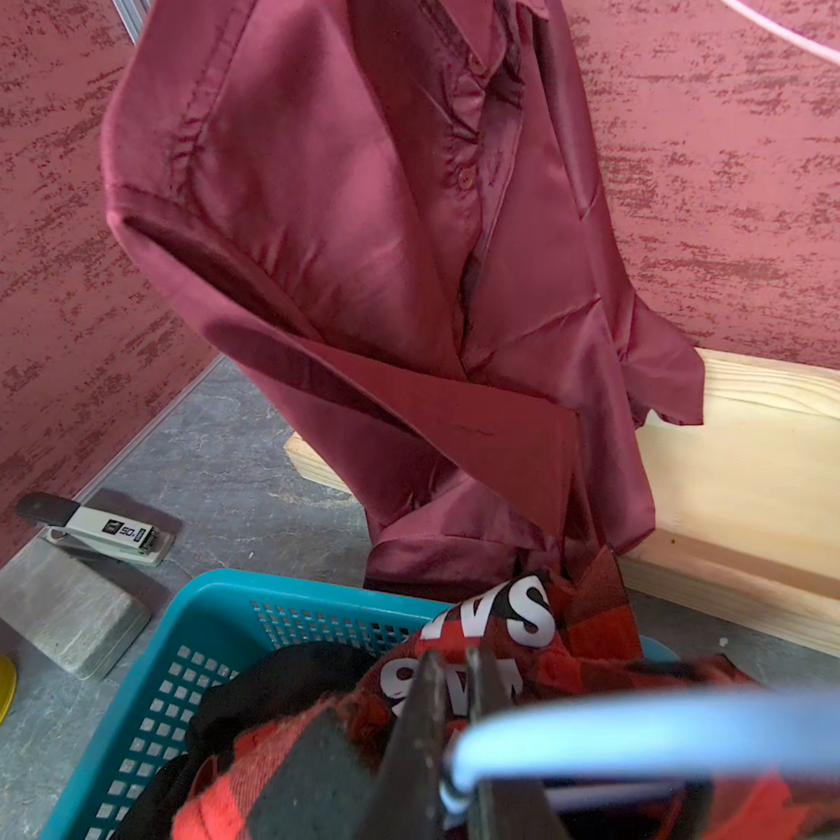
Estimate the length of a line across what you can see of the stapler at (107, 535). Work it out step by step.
Physical size ≈ 15.3 cm
Endpoints: (16, 507), (165, 554)
Apparent size = √((165 - 16)² + (554 - 507)²) = 156 px
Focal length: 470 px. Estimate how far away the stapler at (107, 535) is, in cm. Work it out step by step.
Depth = focal length · physical size / apparent size = 470 · 15.3 / 156 = 46.1 cm
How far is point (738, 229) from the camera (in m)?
0.43
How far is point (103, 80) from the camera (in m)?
0.54
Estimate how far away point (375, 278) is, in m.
0.20
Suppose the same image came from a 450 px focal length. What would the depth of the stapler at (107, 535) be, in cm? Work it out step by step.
Depth = focal length · physical size / apparent size = 450 · 15.3 / 156 = 44.1 cm
